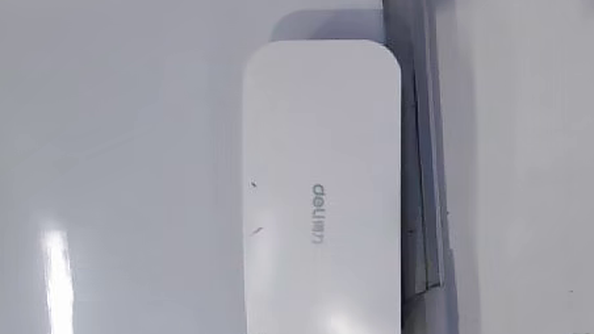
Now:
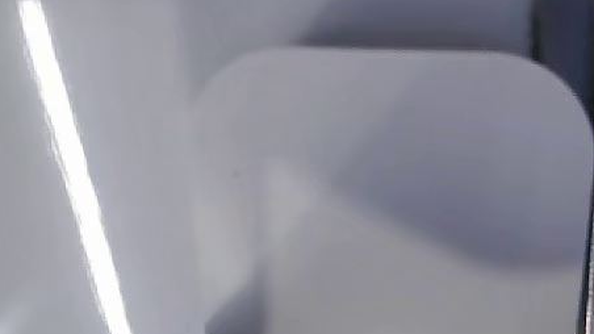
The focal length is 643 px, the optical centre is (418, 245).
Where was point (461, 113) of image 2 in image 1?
[345, 63]
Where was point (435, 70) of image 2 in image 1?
[335, 48]
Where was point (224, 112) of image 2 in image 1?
[255, 66]
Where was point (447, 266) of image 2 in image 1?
[342, 125]
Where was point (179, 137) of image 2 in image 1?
[229, 111]
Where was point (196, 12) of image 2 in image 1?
[244, 55]
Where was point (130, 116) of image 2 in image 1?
[208, 102]
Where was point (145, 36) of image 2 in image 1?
[220, 66]
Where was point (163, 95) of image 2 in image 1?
[225, 92]
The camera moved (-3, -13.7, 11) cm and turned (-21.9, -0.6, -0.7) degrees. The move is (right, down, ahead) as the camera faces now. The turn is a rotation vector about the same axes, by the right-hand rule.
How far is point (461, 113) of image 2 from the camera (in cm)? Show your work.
Match in image 1: (345, 63)
Lens distortion: small
With the camera's turn undone = (345, 63) rotated by (21.9, 0.6, 0.7) degrees = (341, -253)
Disparity in y = -253 - 113 = -366 px
Pixels from centre = -253 - 245 = -498 px
Depth = (focal length * move down - pixels from centre * move ahead) / disparity = (643 * (-13.7) - (-498) * 11) / (-366) = (-8809.1 - (-5478)) / (-366) = -3331.1 / (-366) = 9.1 cm
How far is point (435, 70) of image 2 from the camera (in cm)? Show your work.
Match in image 1: (335, 48)
Lens distortion: small
With the camera's turn undone = (335, 48) rotated by (21.9, 0.6, 0.7) degrees = (328, -275)
Disparity in y = -275 - 70 = -345 px
Pixels from centre = -275 - 245 = -520 px
Depth = (focal length * move down - pixels from centre * move ahead) / disparity = (643 * (-13.7) - (-520) * 11) / (-345) = (-8809.1 - (-5720)) / (-345) = -3089.1 / (-345) = 9.0 cm
